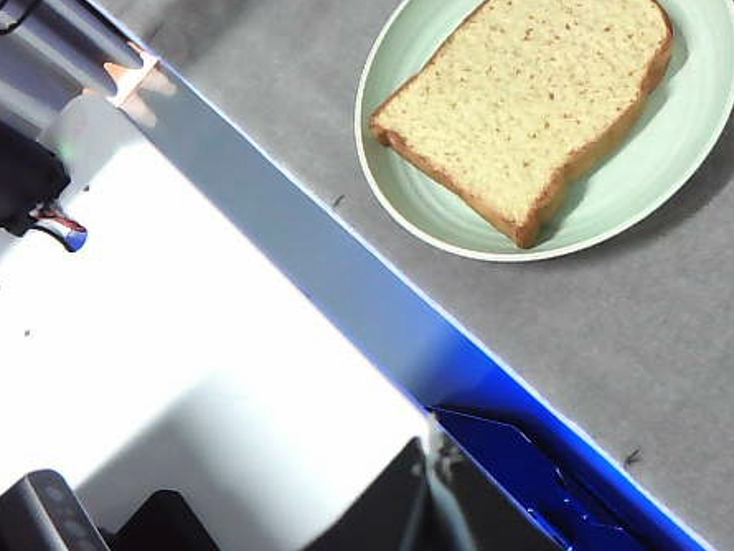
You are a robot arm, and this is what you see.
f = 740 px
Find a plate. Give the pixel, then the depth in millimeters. (x=700, y=132), 348 millimetres
